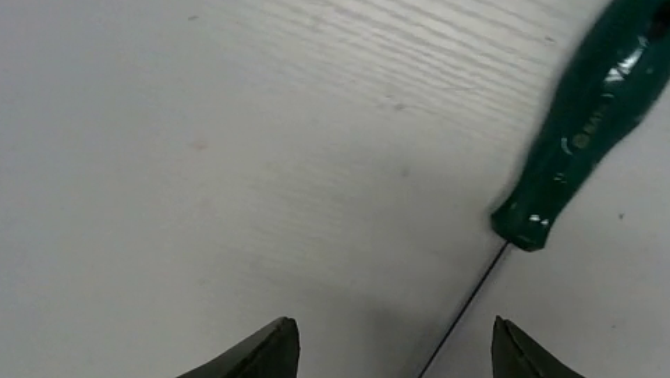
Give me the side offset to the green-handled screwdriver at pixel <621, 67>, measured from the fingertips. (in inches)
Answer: It comes to 2.7 inches to the right.
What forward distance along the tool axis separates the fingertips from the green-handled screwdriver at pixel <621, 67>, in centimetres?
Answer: About 7.5 centimetres.
